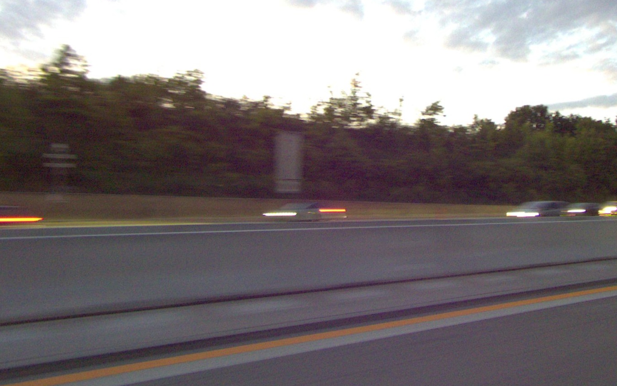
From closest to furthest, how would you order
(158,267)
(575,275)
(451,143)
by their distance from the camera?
(158,267) < (575,275) < (451,143)

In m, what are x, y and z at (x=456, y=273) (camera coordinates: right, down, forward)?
(2.46, 1.28, 7.19)

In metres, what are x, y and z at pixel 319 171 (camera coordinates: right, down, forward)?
(1.09, -1.91, 41.03)

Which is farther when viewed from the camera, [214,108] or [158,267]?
[214,108]

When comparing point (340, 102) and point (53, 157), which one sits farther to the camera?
point (340, 102)

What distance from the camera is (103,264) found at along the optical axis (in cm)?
526

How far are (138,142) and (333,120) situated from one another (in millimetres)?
21107

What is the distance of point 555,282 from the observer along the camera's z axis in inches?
266

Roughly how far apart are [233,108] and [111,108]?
1232 cm

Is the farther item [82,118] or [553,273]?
[82,118]

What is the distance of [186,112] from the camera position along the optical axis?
4113 centimetres

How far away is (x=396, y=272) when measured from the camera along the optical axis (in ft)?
22.1

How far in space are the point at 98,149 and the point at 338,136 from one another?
1981 cm

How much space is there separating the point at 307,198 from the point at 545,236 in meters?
29.9

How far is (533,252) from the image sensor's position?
8.23m

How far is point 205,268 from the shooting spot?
18.7 feet

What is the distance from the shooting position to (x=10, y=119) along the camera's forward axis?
32493mm

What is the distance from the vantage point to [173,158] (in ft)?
119

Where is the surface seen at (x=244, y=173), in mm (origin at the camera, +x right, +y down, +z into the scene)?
(-5349, -1565, 38798)

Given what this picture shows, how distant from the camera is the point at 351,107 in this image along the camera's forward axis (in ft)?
165

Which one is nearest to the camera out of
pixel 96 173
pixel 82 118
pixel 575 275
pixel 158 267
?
pixel 158 267

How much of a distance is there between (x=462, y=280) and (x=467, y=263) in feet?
1.32

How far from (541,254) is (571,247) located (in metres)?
1.06
